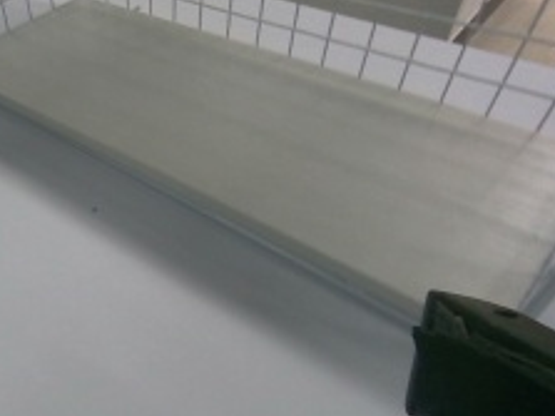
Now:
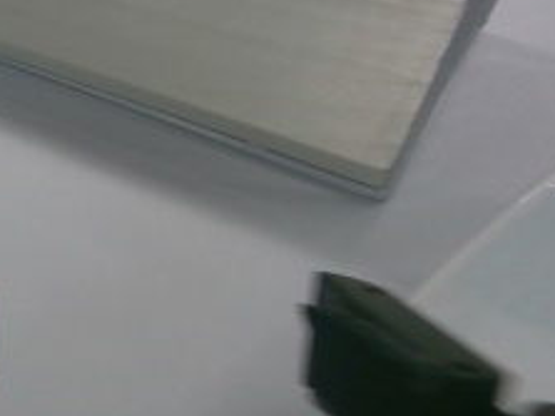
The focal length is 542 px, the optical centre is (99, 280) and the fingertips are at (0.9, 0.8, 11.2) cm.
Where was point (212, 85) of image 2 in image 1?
[315, 219]
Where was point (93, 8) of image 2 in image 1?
[201, 119]
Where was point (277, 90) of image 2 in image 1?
[382, 231]
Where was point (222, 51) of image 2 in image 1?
[327, 180]
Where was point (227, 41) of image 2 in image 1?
[333, 169]
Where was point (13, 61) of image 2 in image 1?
[120, 165]
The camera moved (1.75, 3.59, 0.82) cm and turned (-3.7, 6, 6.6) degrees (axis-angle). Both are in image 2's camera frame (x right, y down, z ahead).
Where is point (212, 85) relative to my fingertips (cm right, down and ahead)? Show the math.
Same point in image 1: (315, 219)
Lens distortion: small
Without the rotation = (315, 219) rotated by (3.7, -6, -6.6) degrees = (244, 165)
Disparity in y = 165 − 85 = 80 px
Pixels from centre = 165 − 280 = -115 px
Depth = (focal length × move down − pixels from centre × move ahead) / disparity = (542 × 3.59 − (-115) × 0.82) / 80 = (1945.78 − (-94.3)) / 80 = 2040.08 / 80 = 25.5 cm
Right of the camera = (x − centre x) × depth / focal length = (212 − 99) × 25.5 / 542 = 5.3 cm
Down from the camera = (y − centre y) × depth / focal length = (85 − 280) × 25.5 / 542 = -9.2 cm
From the fingertips = (right, down, depth) − fingertips = (5.3, -9.2, 25.5) − (0.9, 0.8, 11.2) = (4.4, -10.0, 14.3) cm
Would closing now pinch that exact spot? no
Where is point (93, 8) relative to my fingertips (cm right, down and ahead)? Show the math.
Same point in image 1: (201, 119)
Lens distortion: small
Without the rotation = (201, 119) rotated by (3.7, -6, -6.6) degrees = (124, 75)
Disparity in y = 75 − 8 = 67 px
Pixels from centre = 75 − 280 = -205 px
Depth = (focal length × move down − pixels from centre × move ahead) / disparity = (542 × 3.59 − (-205) × 0.82) / 67 = (1945.78 − (-168.1)) / 67 = 2113.88 / 67 = 31.6 cm
Right of the camera = (x − centre x) × depth / focal length = (93 − 99) × 31.6 / 542 = -0.3 cm
Down from the camera = (y − centre y) × depth / focal length = (8 − 280) × 31.6 / 542 = -15.9 cm
From the fingertips = (right, down, depth) − fingertips = (-0.3, -15.9, 31.6) − (0.9, 0.8, 11.2) = (-1.2, -16.7, 20.4) cm
Would closing now pinch that exact spot? no
